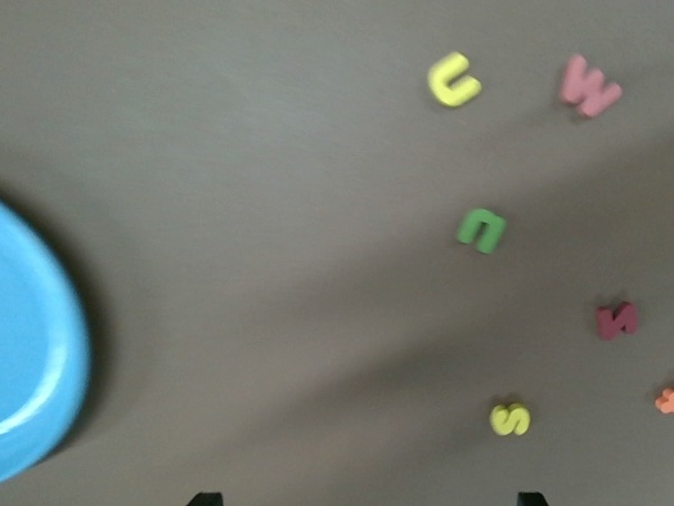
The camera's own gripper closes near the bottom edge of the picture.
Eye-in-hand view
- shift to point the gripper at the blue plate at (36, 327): 20.4cm to the left, 4.4cm up.
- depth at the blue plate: 28.9cm.
